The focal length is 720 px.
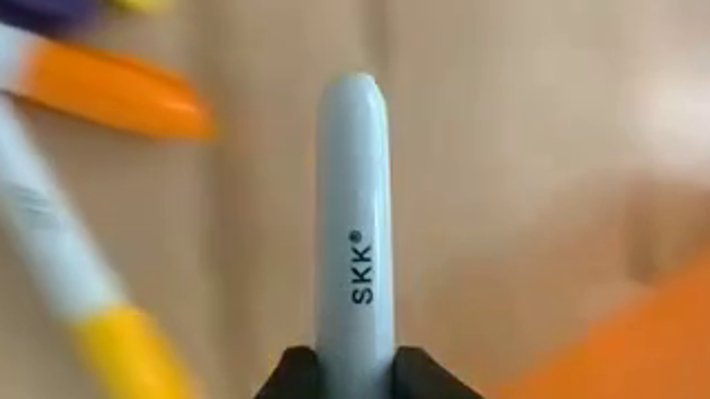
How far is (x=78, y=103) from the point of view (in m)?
0.147

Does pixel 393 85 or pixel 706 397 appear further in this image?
pixel 706 397

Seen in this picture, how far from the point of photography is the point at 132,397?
15.2cm

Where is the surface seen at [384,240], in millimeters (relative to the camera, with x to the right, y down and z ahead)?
(4, 6, 102)

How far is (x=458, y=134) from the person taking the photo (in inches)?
7.48

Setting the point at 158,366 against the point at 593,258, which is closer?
the point at 158,366

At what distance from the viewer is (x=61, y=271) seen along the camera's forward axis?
0.488 ft

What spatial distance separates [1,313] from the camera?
0.147 meters

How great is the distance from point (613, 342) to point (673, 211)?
0.140ft

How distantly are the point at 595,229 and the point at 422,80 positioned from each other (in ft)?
0.221

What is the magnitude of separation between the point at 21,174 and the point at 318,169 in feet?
0.248

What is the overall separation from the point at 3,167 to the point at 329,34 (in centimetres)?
7.9

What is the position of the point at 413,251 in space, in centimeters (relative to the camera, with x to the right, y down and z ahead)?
(1.4, 1.4, 18.5)

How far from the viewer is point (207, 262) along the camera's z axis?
0.540 ft

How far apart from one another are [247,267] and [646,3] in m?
0.134

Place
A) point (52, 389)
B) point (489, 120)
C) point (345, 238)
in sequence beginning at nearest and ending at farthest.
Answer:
point (345, 238) < point (52, 389) < point (489, 120)

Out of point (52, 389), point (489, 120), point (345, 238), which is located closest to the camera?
point (345, 238)

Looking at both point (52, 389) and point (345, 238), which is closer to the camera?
point (345, 238)

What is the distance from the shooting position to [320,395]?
89 millimetres

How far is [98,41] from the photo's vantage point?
15.4 centimetres

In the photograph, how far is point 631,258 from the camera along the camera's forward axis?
0.214 metres

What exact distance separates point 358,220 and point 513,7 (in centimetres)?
11.5

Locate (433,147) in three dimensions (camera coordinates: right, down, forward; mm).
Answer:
(19, -13, 187)
